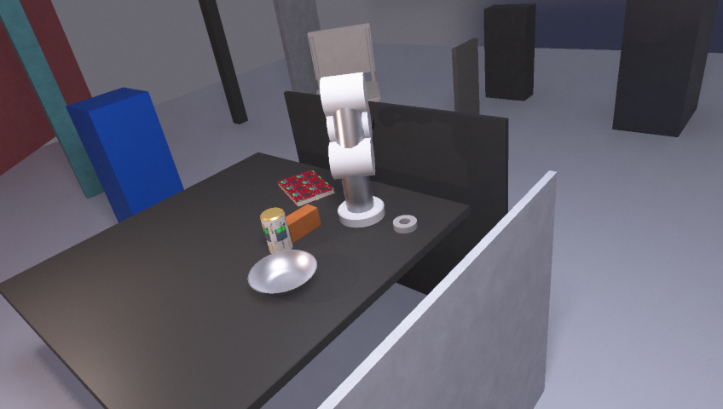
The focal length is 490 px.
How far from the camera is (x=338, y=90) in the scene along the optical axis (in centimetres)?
130.7

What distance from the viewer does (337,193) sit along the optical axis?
5.371ft

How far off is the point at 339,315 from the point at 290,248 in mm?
321

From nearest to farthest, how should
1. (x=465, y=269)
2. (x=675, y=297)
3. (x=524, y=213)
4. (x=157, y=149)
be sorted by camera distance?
(x=465, y=269) < (x=524, y=213) < (x=675, y=297) < (x=157, y=149)

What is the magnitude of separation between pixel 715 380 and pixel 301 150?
174.7 centimetres

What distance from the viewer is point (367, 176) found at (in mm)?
1398

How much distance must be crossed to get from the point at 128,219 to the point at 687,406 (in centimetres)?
190.3

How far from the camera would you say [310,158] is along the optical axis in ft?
7.240

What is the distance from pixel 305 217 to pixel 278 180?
42.1 centimetres

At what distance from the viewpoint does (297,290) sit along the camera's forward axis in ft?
3.840

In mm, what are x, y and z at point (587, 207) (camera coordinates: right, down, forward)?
(1160, 15, 2527)

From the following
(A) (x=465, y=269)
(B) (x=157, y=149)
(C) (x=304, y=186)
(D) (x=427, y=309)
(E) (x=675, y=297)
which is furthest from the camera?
(B) (x=157, y=149)

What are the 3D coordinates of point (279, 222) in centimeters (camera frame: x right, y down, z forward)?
(-22.0, 4.9, 131.6)

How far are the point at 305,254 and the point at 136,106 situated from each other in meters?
1.685

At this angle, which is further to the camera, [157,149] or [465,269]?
[157,149]

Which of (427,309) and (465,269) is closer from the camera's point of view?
(427,309)

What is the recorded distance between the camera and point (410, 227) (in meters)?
1.365

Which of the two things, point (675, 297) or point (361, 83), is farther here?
point (675, 297)

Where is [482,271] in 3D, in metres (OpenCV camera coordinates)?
(0.252, 0.139, 1.020)

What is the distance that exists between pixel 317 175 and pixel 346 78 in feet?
1.647

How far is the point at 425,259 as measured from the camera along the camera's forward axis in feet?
6.614

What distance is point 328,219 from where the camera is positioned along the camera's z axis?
1.500 m

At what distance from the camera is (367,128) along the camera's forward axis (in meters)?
1.366
